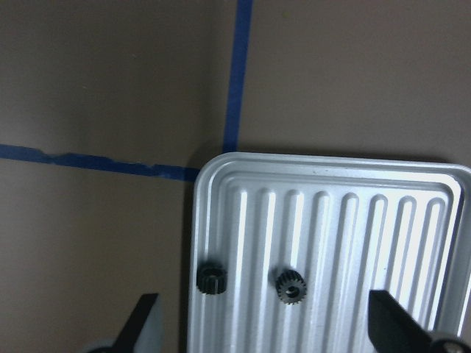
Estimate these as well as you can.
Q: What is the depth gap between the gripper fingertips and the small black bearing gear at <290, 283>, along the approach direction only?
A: About 7.9 centimeters
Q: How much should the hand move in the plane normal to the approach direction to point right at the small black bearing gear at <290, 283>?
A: Right by 2.5 centimeters, then down by 2.4 centimeters
